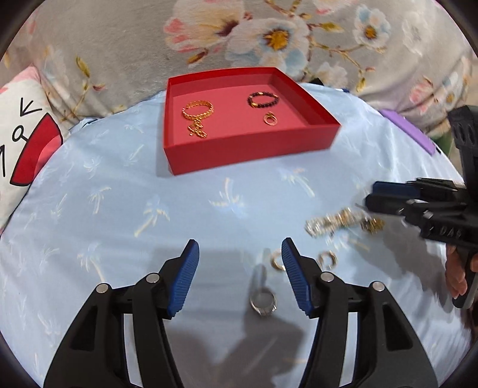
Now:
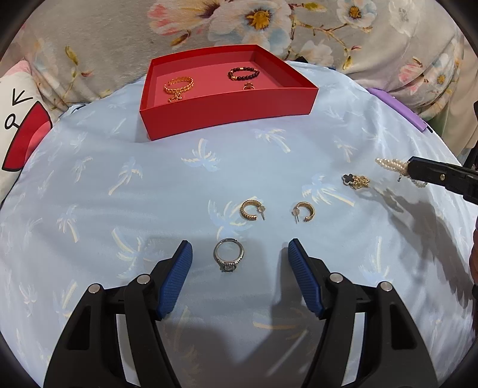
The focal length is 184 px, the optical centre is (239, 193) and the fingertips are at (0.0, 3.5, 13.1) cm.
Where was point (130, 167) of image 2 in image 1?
[155, 206]
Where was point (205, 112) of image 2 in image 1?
[231, 150]
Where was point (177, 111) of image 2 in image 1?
[202, 149]
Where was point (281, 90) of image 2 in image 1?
[305, 130]
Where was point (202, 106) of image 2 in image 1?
[226, 145]
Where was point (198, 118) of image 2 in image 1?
[222, 156]
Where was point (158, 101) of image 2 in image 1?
[179, 132]
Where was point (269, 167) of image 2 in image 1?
[295, 213]
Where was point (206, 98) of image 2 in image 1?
[232, 138]
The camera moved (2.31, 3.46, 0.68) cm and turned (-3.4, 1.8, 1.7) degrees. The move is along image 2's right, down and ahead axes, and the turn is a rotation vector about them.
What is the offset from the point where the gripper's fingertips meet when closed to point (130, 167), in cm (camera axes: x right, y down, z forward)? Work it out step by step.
Same point in image 1: (155, 206)
Lens distortion: too large to triangulate
Depth by eye ≈ 17.8 cm
Right of the camera ≈ -12.1 cm
Down from the camera ≈ -3.0 cm
Offset = (right, down, depth) - fingertips = (-12.1, -3.0, 17.8) - (0.0, 3.5, 13.1) = (-12.1, -6.5, 4.7) cm
Would the fingertips close on that exact spot? no
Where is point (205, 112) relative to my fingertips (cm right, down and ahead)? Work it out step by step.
Same point in image 1: (231, 150)
Lens distortion: too large to triangulate
Depth by eye ≈ 20.4 cm
Right of the camera ≈ -4.1 cm
Down from the camera ≈ -9.8 cm
Offset = (right, down, depth) - fingertips = (-4.1, -9.8, 20.4) - (0.0, 3.5, 13.1) = (-4.1, -13.3, 7.3) cm
Would the fingertips close on that exact spot? no
